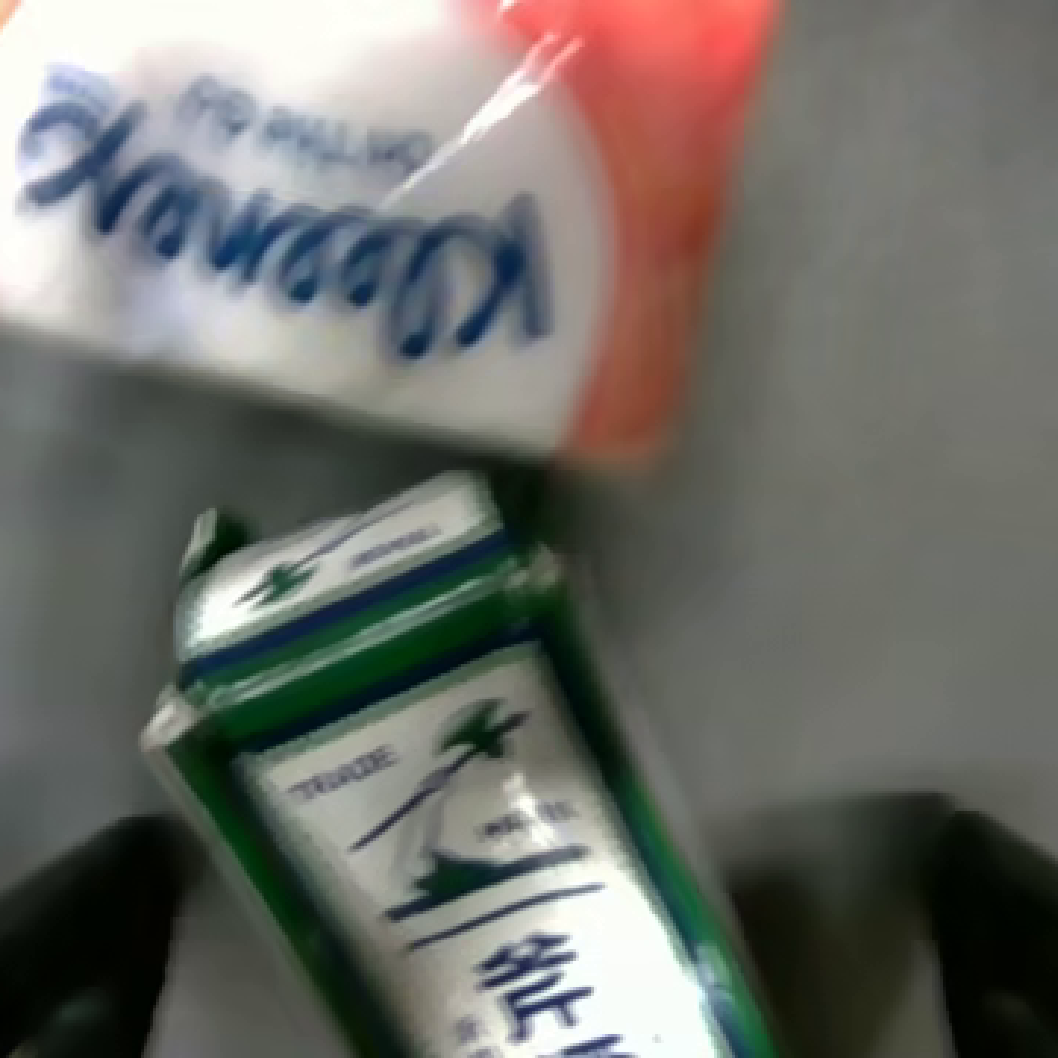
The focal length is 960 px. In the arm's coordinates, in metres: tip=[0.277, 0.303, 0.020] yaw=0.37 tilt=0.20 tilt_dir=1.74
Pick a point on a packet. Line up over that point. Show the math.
Packet: pixel (389, 745)
Where the gripper would land: (547, 868)
Gap right in the picture ≈ -0.011 m
Gap up in the picture ≈ 0.027 m
Picture right, in the arm's axes = (cos(yaw), sin(yaw)) = (cos(0.37), sin(0.37)) = (0.932, 0.362)
Picture up, in the arm's axes = (-sin(yaw), cos(yaw)) = (-0.362, 0.932)
Move = gap right × picture right + gap up × picture up = -0.011 × (0.932, 0.362) + 0.027 × (-0.362, 0.932) = (-0.020, 0.021) m
Target = tip + move = (0.277, 0.303) + (-0.020, 0.021) = (0.257, 0.324) m
Length of the move = √((-0.020)² + 0.021²) = 0.029 m
Lined up already (within 0.02 m)? 0.029 ≥ 0.02, so no
